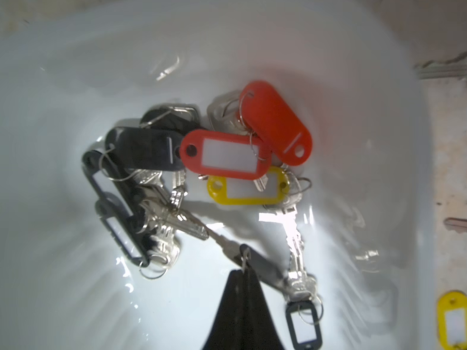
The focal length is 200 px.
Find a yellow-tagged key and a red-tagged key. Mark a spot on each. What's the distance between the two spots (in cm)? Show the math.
Yellow-tagged key: pixel (229, 190), depth: about 11.7 cm
Red-tagged key: pixel (215, 153), depth: about 10.6 cm
Offset across the image: about 2.1 cm
Depth offset = 11.7 - 10.6 = 1.1 cm
Straight-line distance = sqrt(offset across the image^2 + depth offset^2) = sqrt(2.1^2 + 1.1^2) = 2.4 cm
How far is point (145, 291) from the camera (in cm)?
14.0
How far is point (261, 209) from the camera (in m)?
0.12
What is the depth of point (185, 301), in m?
0.14
